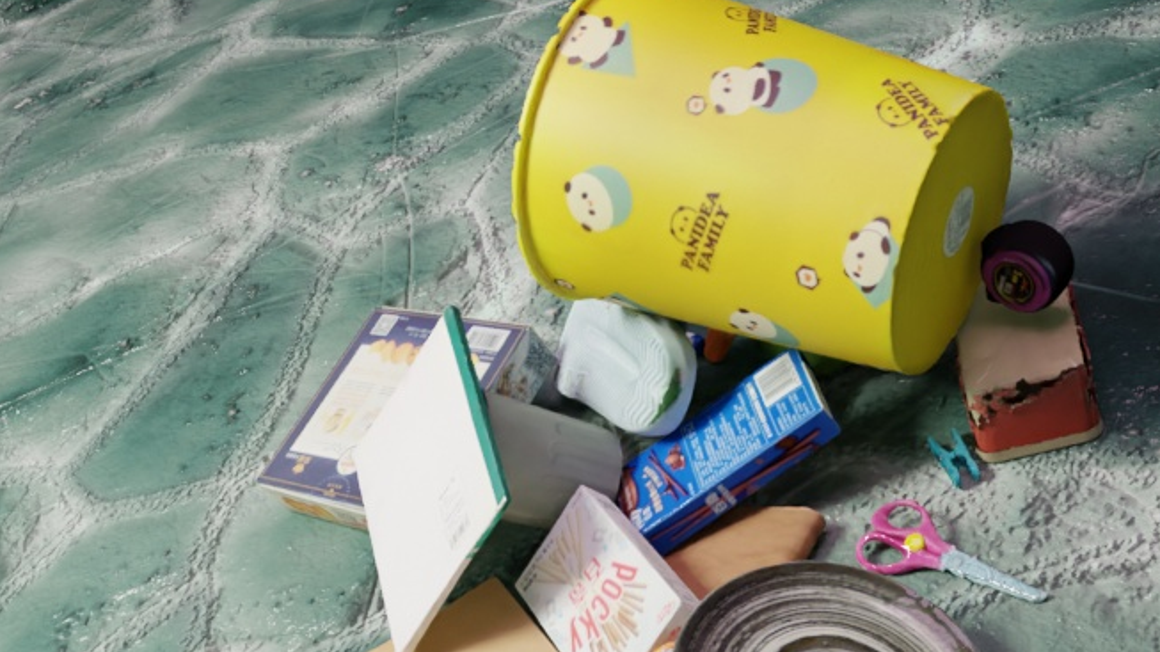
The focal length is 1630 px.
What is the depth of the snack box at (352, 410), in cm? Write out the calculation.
Opposite edges: (286, 504), (529, 326)
Real size across the line of sight: about 23.2 cm
Size in the image = sqrt((529 - 286)^2 + (504 - 326)^2) = 301 px
Depth = focal length * real size / size in the image = 1630 * 23.2 / 301 = 125.6 cm
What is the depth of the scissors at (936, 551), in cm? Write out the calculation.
Opposite edges: (856, 558), (1048, 593)
Real size across the line of sight: about 11.9 cm
Size in the image = sqrt((1048 - 856)^2 + (593 - 558)^2) = 195 px
Depth = focal length * real size / size in the image = 1630 * 11.9 / 195 = 99.5 cm
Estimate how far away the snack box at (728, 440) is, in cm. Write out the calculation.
Opposite edges: (631, 519), (818, 385)
Real size across the line of sight: about 15.4 cm
Size in the image = sqrt((818 - 631)^2 + (519 - 385)^2) = 230 px
Depth = focal length * real size / size in the image = 1630 * 15.4 / 230 = 109.1 cm
